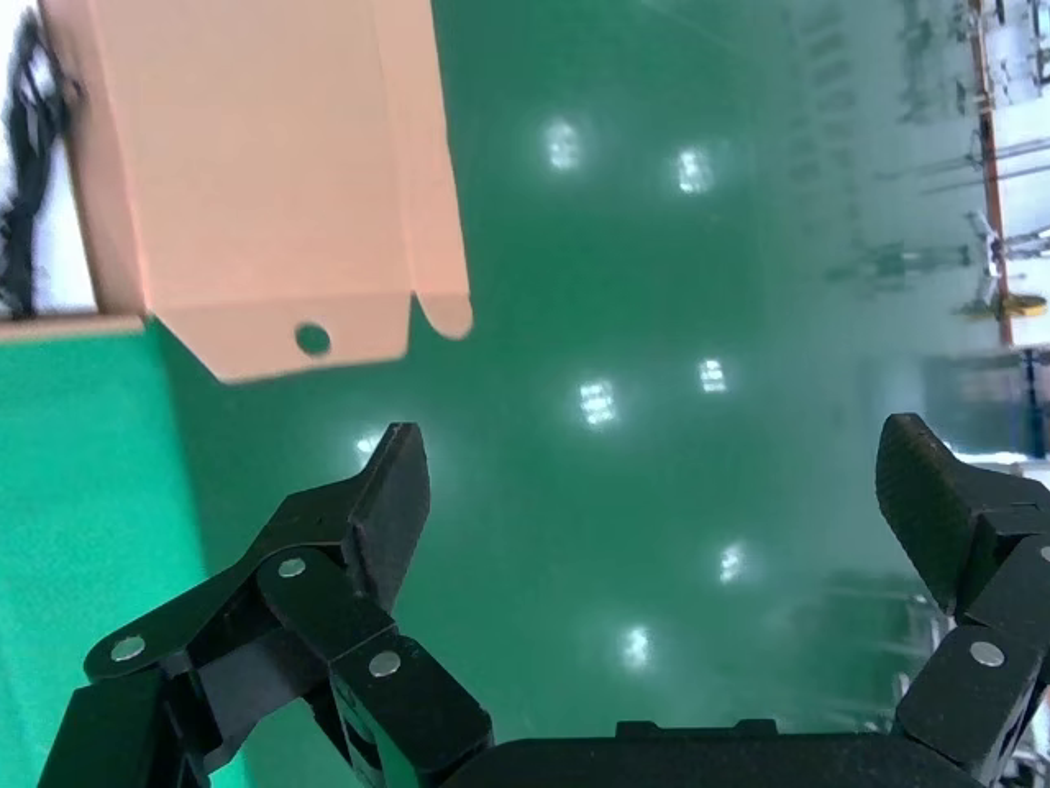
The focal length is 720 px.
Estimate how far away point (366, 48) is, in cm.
52.3
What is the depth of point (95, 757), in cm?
7.5
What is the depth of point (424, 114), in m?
0.560
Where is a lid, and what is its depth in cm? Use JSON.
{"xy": [266, 181], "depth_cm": 45.6}
